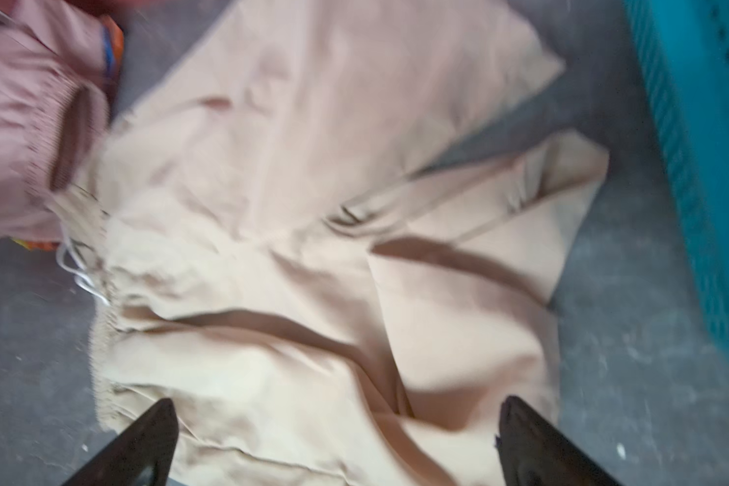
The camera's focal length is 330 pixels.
Is the separation between the cloth at (326, 292) and the tool tip below 8 cm? Return a boolean. false
Where is the teal perforated basket at (715, 2) vertically relative to where my hand is pointing, in the wrist camera image? 10.6 cm up
How much more must the gripper move forward for its fingers to be level with the teal perforated basket at (715, 2)? around 10.4 cm
